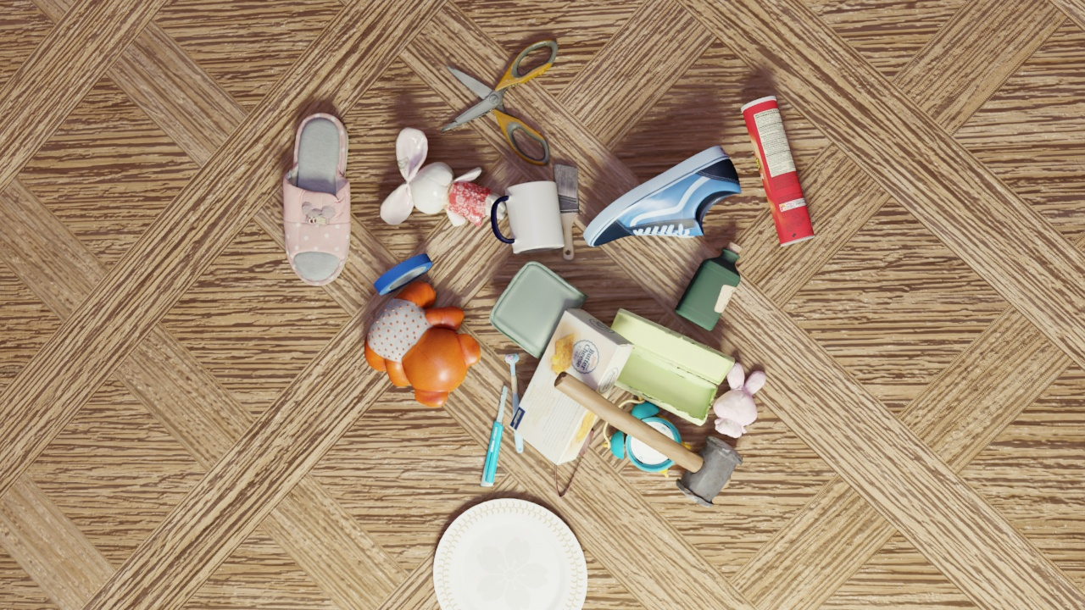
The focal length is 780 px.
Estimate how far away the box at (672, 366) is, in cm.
116.7
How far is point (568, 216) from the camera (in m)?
1.198
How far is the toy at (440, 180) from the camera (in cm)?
119.3
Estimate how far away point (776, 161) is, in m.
1.125
